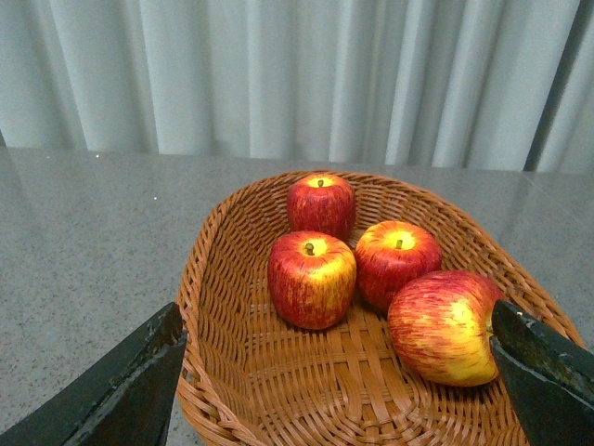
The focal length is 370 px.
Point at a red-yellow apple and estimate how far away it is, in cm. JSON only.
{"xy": [440, 313], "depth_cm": 21.7}
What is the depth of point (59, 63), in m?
0.632
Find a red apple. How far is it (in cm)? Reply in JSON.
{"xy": [312, 267], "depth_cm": 26.3}
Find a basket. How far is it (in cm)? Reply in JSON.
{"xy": [264, 381], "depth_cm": 24.8}
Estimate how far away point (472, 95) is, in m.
0.593
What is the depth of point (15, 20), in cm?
59.1
